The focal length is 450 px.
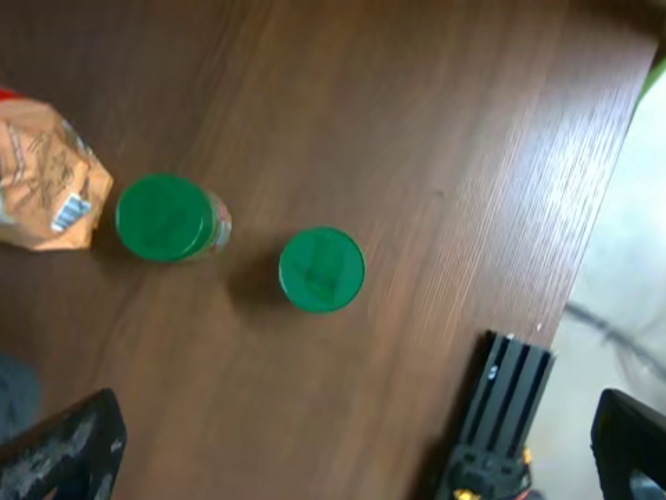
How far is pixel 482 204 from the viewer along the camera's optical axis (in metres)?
0.419

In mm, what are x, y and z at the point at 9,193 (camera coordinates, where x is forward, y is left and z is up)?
(332, 228, 40)

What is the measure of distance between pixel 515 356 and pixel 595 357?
977 millimetres

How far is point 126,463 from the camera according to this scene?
42.9 cm

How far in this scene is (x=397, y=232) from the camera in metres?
0.421

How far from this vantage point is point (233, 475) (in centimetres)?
42.5

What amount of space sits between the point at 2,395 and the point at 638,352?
1.372 metres

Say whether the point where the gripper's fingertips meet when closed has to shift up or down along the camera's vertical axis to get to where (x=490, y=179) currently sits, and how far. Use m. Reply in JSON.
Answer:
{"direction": "up", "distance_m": 0.101}

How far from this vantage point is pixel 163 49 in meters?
0.434

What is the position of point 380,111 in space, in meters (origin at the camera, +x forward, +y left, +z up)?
(0.424, -0.046, 0.131)

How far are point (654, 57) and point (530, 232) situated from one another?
227mm

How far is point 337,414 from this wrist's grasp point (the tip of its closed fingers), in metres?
0.348

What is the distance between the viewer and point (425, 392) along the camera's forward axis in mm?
419

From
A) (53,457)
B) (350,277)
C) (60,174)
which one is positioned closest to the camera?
(53,457)

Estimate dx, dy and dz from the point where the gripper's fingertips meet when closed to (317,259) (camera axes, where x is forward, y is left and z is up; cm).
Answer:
(24.7, 1.8, 2.8)

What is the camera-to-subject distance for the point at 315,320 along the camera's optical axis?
16.67 inches

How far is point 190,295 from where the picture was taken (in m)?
0.429

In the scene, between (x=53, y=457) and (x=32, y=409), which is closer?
(x=53, y=457)

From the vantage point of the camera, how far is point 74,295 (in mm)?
434

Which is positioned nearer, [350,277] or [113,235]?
[350,277]

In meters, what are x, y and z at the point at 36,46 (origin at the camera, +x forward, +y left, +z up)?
(0.440, 0.278, 0.192)

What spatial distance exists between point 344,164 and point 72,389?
32.8cm

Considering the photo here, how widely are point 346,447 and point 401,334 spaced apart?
11.8cm

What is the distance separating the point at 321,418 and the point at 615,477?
1.199 ft

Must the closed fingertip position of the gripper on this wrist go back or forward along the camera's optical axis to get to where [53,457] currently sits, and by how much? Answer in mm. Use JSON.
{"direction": "back", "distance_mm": 20}

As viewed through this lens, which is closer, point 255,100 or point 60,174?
point 60,174

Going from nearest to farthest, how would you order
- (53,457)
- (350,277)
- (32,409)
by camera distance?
(53,457)
(350,277)
(32,409)
